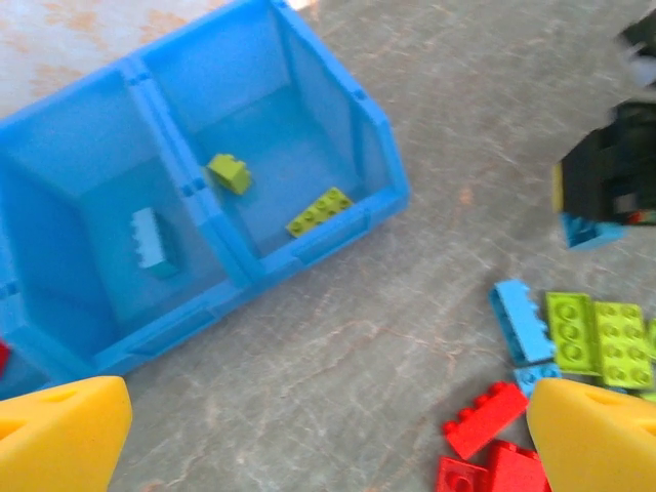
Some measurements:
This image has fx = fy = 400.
Suppose a calibration error shifted a marker from the light blue lego located at (523, 328) to the lime green lego located at (333, 200). In which direction is the shift, right or left?

left

Viewing this photo upside down, on which side of the lime green lego located at (333, 200) does the red lego located at (504, 404) appear: right or left?

left

For a grab at the centre of this view, which way should the robot correct to get the light blue lego located at (523, 328), right or left?

right

